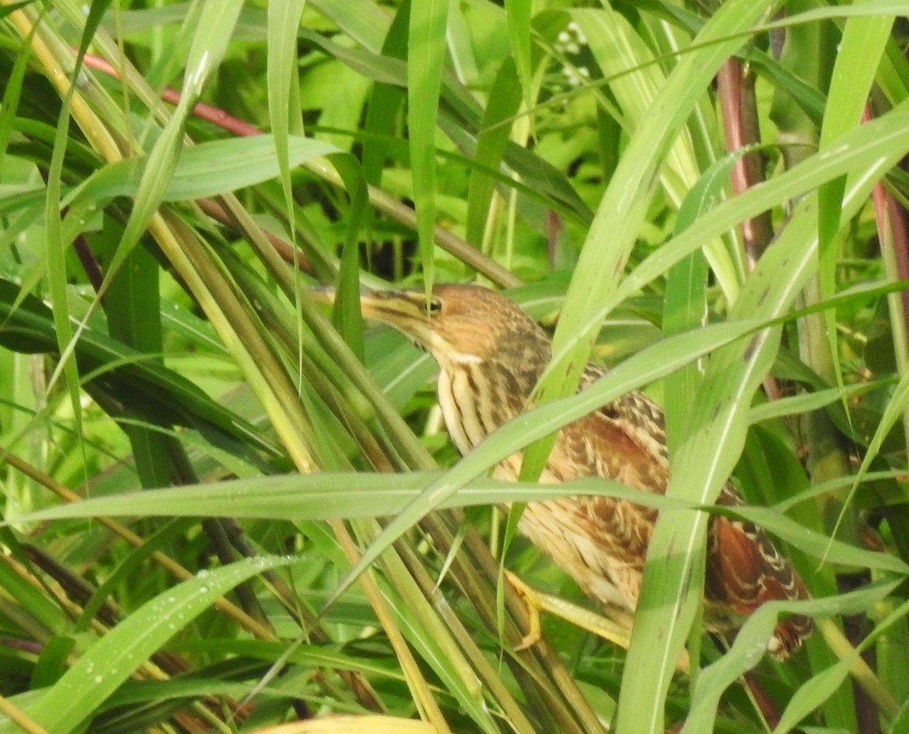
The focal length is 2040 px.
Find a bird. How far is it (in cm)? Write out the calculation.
Pixel: (582, 447)
Edges: (371, 291), (792, 651)
Size in the image = √((792 − 371)² + (651 − 291)²) = 554 px
Actual size ≈ 24.0 cm
Depth = focal length × actual size ÷ size in the image = 2040 × 24.0 ÷ 554 = 88.4 cm
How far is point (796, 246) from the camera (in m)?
0.66
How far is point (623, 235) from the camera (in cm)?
61.0
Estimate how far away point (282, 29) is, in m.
0.58
